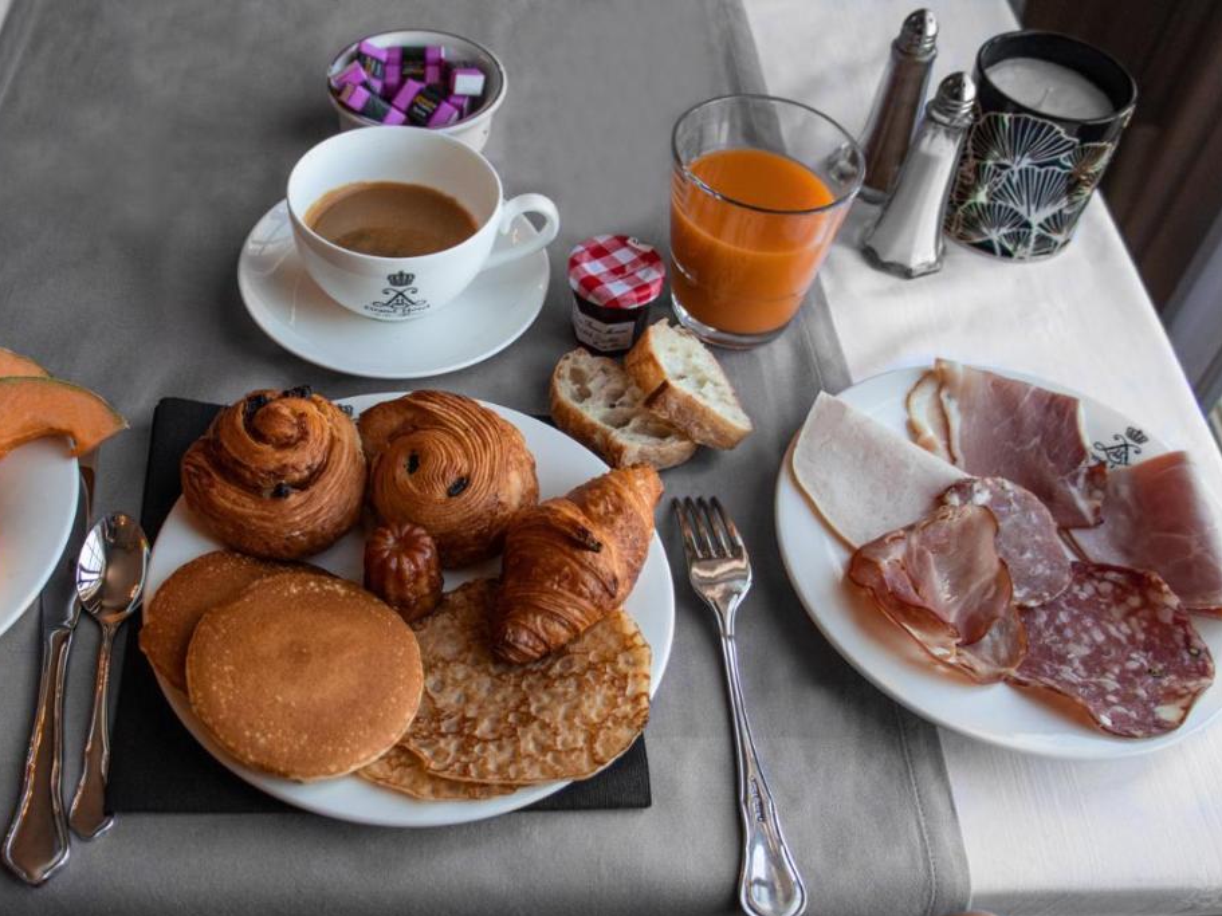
[request] How far are the spoon near (109, 610) and the black napkin near (184, 759) from each other?
[reply] 0.073 m
[request] depth from camera for the black napkin near (184, 759)
[reply] 0.563 m
[request] What is the depth value of the knife near (48, 722)?
[reply] 0.576 m
[request] I need to know: is the pastry plate near (349, 562) over 0.3 m from the camera? (yes/no)
[reply] Yes
[request] I want to know how far the charcuterie plate near (954, 688) is from the camera.
[reply] 0.578 m
[request] Tell me how far into the scene the spot at pixel (360, 484) sits, measured from the camera.
[reply] 0.612 m
